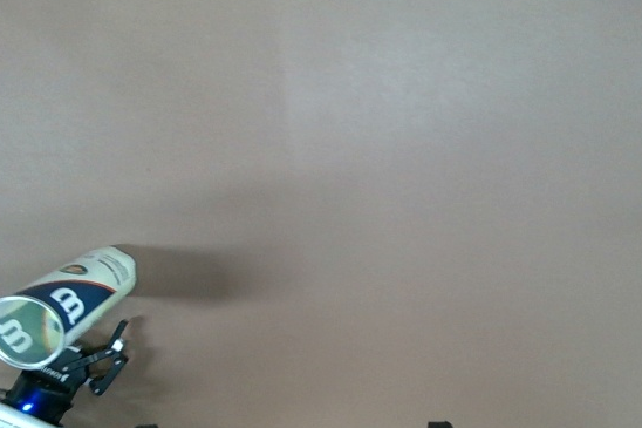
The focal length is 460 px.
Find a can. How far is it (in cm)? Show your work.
Pixel: (29, 325)
Edges: (47, 276), (78, 336)
Size in pixels = √((78 - 47)² + (336 - 276)²) = 68 px
True size ≈ 7.2 cm
Distance from the camera = focal length · true size / size in pixels = 460 · 7.2 / 68 = 48.7 cm
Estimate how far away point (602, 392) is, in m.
0.700
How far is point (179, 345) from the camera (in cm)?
66.0
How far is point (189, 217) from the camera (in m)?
0.607
